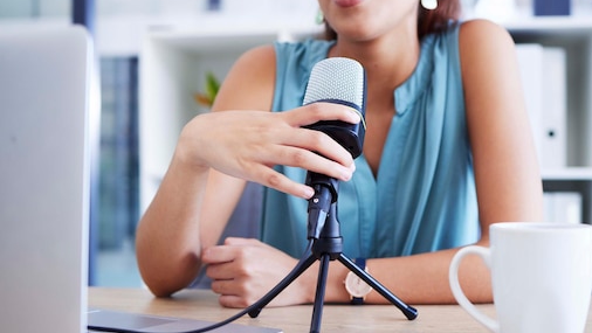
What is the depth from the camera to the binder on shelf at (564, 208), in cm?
217.6
